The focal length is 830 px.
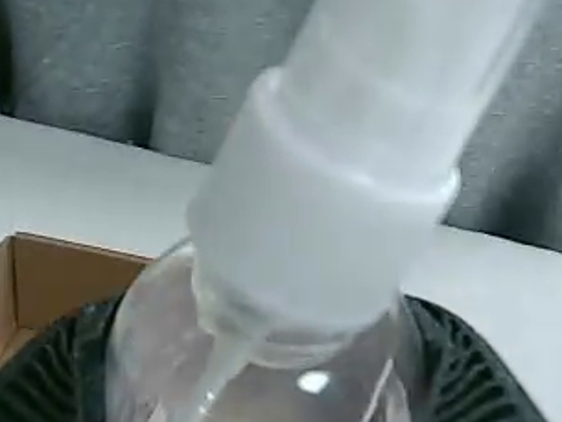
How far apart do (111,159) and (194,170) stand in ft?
0.176

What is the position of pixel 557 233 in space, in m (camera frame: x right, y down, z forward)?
(0.175, 0.014, 0.530)

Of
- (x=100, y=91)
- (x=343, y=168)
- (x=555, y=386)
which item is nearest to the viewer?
(x=343, y=168)

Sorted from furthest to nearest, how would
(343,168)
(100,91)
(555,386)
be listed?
(100,91) > (555,386) > (343,168)

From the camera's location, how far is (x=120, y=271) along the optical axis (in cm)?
36.5

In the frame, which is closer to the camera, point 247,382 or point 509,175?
point 247,382

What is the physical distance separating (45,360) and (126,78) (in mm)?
444

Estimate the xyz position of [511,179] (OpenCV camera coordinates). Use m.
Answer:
(0.146, -0.020, 0.528)

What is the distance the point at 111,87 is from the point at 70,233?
12.8 cm

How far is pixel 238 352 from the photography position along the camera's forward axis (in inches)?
4.34

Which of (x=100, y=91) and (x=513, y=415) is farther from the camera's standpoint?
(x=100, y=91)

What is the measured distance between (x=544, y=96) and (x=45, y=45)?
1.043 feet

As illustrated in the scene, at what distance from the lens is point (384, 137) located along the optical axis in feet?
0.298

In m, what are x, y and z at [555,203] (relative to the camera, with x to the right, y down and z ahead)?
(0.172, -0.005, 0.524)

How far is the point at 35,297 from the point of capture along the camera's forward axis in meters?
0.371

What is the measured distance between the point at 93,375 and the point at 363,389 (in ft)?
0.126

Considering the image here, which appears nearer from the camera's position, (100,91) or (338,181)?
(338,181)

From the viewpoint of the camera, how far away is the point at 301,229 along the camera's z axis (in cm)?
9.7

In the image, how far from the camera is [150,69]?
20.86 inches

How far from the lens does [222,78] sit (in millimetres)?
516

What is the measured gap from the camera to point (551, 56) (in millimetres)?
476

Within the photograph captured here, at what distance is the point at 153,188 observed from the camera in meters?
0.513
